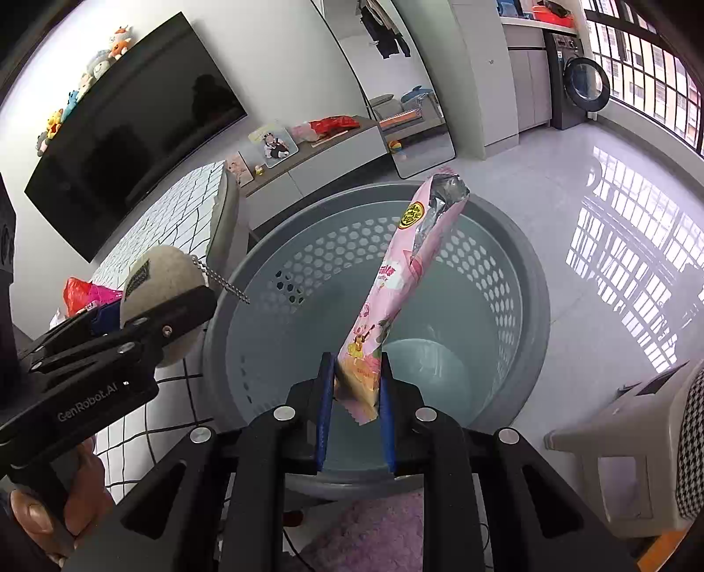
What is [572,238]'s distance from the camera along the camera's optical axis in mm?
859

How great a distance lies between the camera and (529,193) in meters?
1.07

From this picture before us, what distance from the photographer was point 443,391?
346mm

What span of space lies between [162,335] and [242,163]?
4.894 ft

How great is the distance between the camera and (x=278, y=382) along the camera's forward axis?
265mm

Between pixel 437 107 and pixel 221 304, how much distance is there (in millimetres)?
1651

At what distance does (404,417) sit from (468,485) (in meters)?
0.03

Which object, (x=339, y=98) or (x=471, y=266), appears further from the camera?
(x=339, y=98)

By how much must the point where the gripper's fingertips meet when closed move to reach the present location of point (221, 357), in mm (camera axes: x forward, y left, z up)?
(72, 110, -11)

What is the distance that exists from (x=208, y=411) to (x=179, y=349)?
11.0 cm

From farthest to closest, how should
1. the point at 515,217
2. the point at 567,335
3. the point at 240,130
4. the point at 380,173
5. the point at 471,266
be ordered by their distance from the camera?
the point at 380,173, the point at 240,130, the point at 515,217, the point at 567,335, the point at 471,266

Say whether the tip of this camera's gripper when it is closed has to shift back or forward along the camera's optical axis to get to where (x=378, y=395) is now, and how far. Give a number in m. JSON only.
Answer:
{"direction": "back", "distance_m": 0.027}

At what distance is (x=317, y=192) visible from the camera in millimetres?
1484

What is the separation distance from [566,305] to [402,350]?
2.458 ft

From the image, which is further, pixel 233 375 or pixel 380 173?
pixel 380 173

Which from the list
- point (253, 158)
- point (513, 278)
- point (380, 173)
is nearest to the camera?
point (513, 278)

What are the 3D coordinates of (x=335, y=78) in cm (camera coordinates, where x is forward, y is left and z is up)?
(111.8, 10.0, 121.6)

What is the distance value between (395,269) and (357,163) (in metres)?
1.44

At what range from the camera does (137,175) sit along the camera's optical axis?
101.8 cm

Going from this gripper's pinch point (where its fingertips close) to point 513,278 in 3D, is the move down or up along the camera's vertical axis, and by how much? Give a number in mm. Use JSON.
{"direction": "up", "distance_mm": 51}

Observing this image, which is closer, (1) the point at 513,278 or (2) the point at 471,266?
(1) the point at 513,278

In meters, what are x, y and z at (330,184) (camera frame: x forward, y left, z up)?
(1.513, 0.138, 0.691)

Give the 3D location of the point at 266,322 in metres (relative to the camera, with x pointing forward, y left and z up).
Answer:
(0.272, 0.090, -0.023)

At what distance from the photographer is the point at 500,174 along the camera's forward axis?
1.22m

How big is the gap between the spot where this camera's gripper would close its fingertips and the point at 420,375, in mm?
274

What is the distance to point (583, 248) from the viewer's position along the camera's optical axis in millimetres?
813

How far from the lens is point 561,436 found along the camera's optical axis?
0.50 metres
